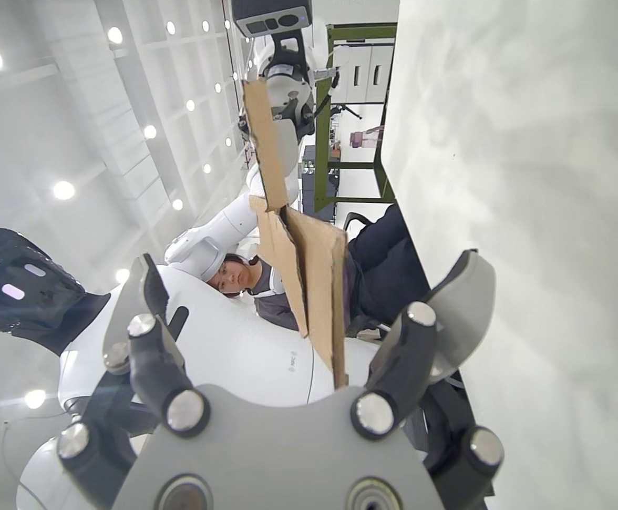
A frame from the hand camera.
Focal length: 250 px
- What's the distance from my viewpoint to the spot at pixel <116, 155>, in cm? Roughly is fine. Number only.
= 389
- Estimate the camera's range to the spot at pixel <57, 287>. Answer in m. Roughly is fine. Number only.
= 0.43
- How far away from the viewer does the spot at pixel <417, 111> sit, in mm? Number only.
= 387
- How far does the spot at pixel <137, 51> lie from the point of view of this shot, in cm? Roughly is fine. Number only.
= 370
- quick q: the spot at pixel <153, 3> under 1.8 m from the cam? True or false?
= false
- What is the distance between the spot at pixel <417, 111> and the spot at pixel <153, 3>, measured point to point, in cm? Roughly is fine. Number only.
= 628
